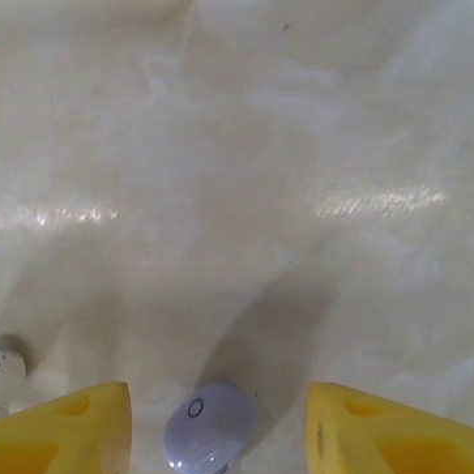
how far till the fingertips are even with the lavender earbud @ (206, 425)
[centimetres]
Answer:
1 centimeter
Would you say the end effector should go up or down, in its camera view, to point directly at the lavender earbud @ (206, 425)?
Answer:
down
